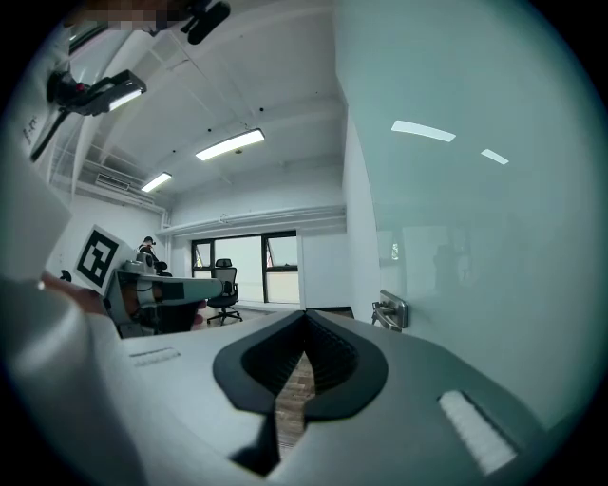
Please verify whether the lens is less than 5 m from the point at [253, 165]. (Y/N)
Y.
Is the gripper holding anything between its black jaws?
No, the gripper isn't holding anything; only the floor is visible through the gap between its jaws.
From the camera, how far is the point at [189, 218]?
Maybe 3.82 m.
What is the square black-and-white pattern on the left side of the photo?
A printed fiducial marker
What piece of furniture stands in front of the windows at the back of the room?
An office chair
